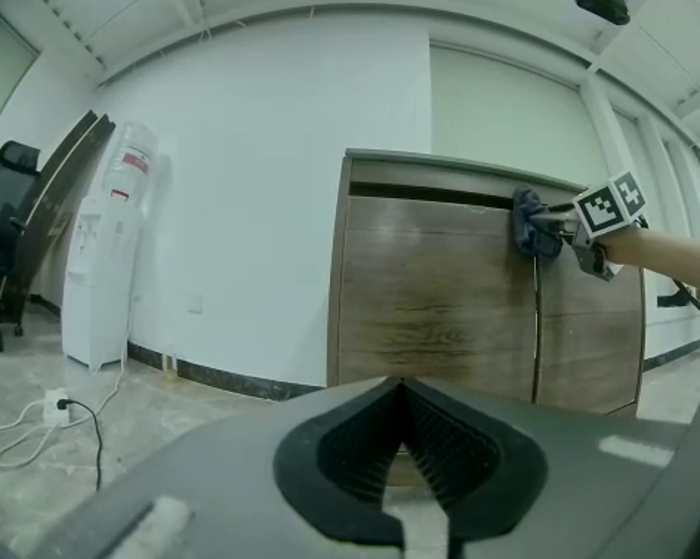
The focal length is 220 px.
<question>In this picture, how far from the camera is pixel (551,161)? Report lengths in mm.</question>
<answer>That's 978 millimetres.</answer>
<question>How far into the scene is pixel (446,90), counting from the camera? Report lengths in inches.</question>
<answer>Around 44.0 inches.</answer>
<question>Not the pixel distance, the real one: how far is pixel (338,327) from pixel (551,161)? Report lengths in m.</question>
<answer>Roughly 1.675 metres in a straight line.</answer>
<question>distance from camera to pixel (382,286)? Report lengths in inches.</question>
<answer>14.2 inches from the camera.</answer>
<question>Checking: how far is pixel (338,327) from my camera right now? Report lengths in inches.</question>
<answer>The depth is 14.2 inches.</answer>
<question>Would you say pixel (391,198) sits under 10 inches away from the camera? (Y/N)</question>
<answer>N</answer>
